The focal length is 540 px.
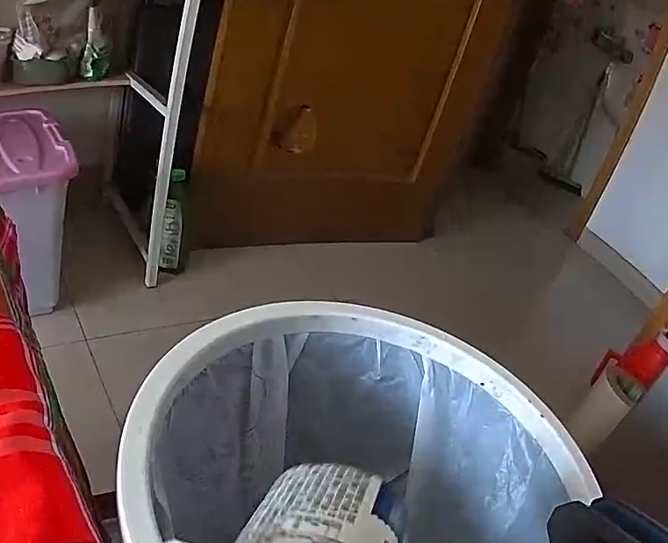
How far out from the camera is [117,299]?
1.051 metres

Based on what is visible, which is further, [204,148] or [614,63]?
[614,63]

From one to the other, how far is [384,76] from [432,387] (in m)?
1.112

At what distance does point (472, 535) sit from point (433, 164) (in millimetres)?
1342

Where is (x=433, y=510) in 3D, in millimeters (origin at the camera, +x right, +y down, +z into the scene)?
(67, 148, 318)

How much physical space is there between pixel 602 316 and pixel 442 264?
0.698 metres

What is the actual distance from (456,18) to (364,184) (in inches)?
20.59

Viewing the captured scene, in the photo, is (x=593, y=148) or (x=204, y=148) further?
(x=593, y=148)

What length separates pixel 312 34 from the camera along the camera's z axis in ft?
3.671

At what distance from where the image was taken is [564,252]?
7.371 feet

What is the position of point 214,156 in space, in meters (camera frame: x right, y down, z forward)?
(-0.254, -0.262, 1.170)

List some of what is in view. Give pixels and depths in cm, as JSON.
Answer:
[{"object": "shelf rack", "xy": [48, 90], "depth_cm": 98.5}, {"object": "white bin", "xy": [146, 425], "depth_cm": 19.9}]

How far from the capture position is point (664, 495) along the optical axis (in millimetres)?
591

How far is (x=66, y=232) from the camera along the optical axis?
118.7 centimetres

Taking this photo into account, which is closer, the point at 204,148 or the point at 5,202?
the point at 5,202

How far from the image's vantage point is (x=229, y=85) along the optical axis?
1.097 m

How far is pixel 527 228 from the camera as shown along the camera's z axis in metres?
2.298

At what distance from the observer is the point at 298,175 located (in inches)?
51.90
